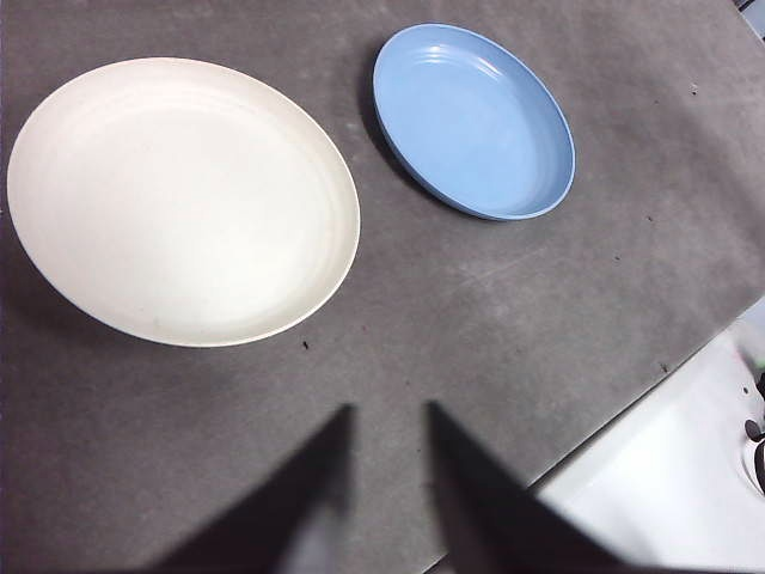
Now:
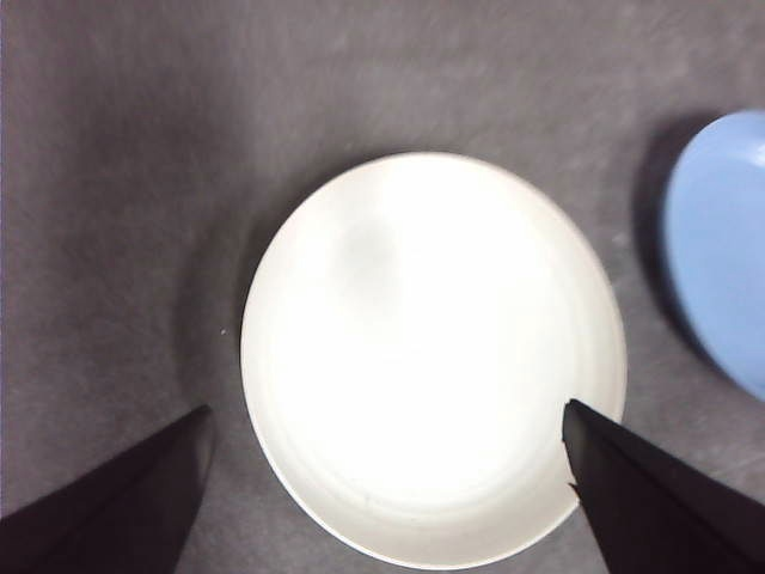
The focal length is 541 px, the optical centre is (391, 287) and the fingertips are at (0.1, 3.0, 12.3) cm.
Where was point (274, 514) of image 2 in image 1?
[71, 345]
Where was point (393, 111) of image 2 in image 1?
[135, 44]
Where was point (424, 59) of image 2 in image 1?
[157, 7]
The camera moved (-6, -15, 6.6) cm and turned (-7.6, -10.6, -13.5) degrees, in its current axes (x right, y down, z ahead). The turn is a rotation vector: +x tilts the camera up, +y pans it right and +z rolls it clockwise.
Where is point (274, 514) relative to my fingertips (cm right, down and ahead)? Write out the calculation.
Same point in image 1: (71, 345)
Lens distortion: small
Without the rotation = (71, 345) rotated by (7.6, 10.6, 13.5) degrees = (196, 213)
Parallax in y = 213 − 514 = -301 px
Pixels from centre = 213 − 287 = -74 px
Depth = (focal length × move down − pixels from centre × move ahead) ÷ parallax = (541 × (-15) − (-74) × 6.6) ÷ (-301) = (-8115 − (-488.4)) ÷ (-301) = -7626.6 ÷ (-301) = 25.3 cm
Right of the camera = (x − centre x) × depth ÷ focal length = (274 − 391) × 25.3 ÷ 541 = -5.5 cm
Down from the camera = (y − centre y) × depth ÷ focal length = (514 − 287) × 25.3 ÷ 541 = 10.6 cm
From the fingertips = (right, down, depth) − fingertips = (-5.5, 10.6, 25.3) − (0.1, 3.0, 12.3) = (-5.6, 7.6, 13.0) cm
If I closed now, would that point be between the fingertips? no
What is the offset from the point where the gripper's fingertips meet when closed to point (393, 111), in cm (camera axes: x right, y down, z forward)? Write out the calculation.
Same point in image 1: (135, 44)
Lens distortion: small
Without the rotation = (135, 44) rotated by (7.6, 10.6, 13.5) degrees = (305, -74)
Parallax in y = -74 − 111 = -185 px
Pixels from centre = -74 − 287 = -361 px
Depth = (focal length × move down − pixels from centre × move ahead) ÷ parallax = (541 × (-15) − (-361) × 6.6) ÷ (-185) = (-8115 − (-2382.6)) ÷ (-185) = -5732.4 ÷ (-185) = 31.0 cm
Right of the camera = (x − centre x) × depth ÷ focal length = (393 − 391) × 31.0 ÷ 541 = 0.1 cm
Down from the camera = (y − centre y) × depth ÷ focal length = (111 − 287) × 31.0 ÷ 541 = -10.1 cm
From the fingertips = (right, down, depth) − fingertips = (0.1, -10.1, 31.0) − (0.1, 3.0, 12.3) = (0.0, -13.1, 18.7) cm
If I closed now, would that point be between the fingertips? no
